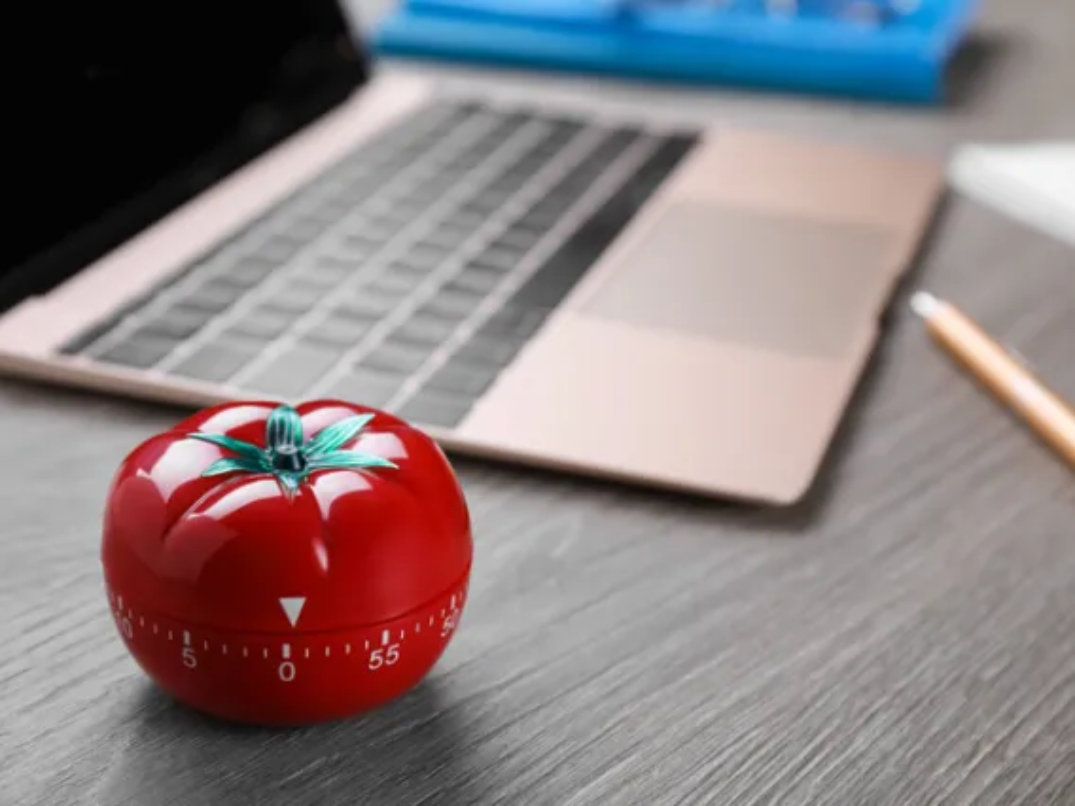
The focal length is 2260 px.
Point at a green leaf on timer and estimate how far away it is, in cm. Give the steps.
Pixel: (294, 451)
Endpoints: (192, 438), (392, 462)
Apparent size = √((392 − 192)² + (462 − 438)²) = 201 px
Real size ≈ 4.2 cm
Distance = focal length × real size / apparent size = 2260 × 4.2 / 201 = 47.2 cm
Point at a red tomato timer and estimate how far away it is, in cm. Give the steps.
Pixel: (288, 560)
Endpoints: (106, 568), (470, 553)
Apparent size = √((470 − 106)² + (568 − 553)²) = 364 px
Real size ≈ 7.5 cm
Distance = focal length × real size / apparent size = 2260 × 7.5 / 364 = 46.6 cm
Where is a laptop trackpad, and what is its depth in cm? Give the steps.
Pixel: (750, 277)
Endpoints: (610, 273), (886, 280)
Apparent size = √((886 − 610)² + (280 − 273)²) = 276 px
Real size ≈ 8.0 cm
Distance = focal length × real size / apparent size = 2260 × 8.0 / 276 = 65.5 cm
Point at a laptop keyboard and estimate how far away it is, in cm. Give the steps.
Pixel: (404, 262)
Endpoints: (69, 352), (693, 142)
Apparent size = √((693 − 69)² + (352 − 142)²) = 658 px
Real size ≈ 18.9 cm
Distance = focal length × real size / apparent size = 2260 × 18.9 / 658 = 64.9 cm
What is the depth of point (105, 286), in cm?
63.1
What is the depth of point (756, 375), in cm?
59.7
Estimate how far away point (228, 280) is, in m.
0.635
